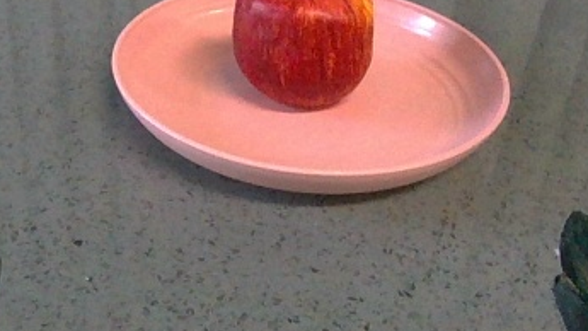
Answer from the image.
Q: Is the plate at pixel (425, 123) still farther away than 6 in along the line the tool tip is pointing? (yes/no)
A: yes
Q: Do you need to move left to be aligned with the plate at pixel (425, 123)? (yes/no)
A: no
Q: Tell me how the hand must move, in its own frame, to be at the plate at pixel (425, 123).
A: 3.9 in right, 4.5 in down, 7.8 in forward
